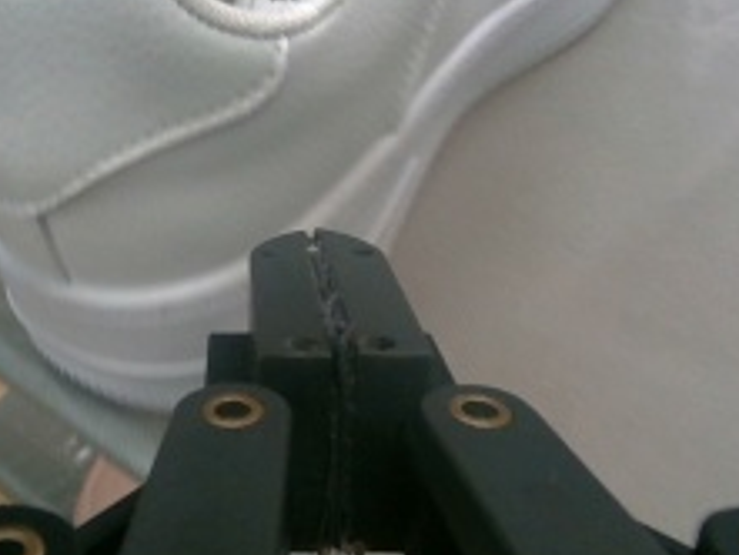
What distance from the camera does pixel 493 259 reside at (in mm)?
191

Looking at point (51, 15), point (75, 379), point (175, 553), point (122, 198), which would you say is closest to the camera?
point (175, 553)

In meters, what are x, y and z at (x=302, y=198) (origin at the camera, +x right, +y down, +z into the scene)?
(-0.012, -0.014, 0.126)

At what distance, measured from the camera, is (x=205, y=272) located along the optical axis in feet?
0.393

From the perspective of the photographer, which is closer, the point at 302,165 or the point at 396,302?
the point at 396,302

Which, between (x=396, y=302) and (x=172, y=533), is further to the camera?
(x=396, y=302)

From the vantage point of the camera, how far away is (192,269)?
0.124m

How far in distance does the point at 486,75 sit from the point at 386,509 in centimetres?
14.6

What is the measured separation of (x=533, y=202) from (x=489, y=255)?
0.021 m

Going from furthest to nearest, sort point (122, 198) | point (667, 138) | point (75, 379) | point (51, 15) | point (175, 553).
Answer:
point (667, 138), point (75, 379), point (122, 198), point (51, 15), point (175, 553)

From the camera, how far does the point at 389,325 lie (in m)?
0.088

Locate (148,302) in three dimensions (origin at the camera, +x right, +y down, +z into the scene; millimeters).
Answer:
(-39, 5, 126)

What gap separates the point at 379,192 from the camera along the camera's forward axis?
160mm

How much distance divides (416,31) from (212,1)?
0.174 feet

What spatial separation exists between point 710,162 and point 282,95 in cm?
13.2

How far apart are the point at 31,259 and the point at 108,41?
0.045m

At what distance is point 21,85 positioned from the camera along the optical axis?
9.9 cm

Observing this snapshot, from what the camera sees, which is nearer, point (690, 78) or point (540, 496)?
point (540, 496)

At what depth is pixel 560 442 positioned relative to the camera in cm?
7.1

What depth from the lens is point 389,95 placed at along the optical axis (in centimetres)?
14.6

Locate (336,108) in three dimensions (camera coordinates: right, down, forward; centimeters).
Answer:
(-0.6, -3.1, 13.1)

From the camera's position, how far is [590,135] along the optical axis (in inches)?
8.39
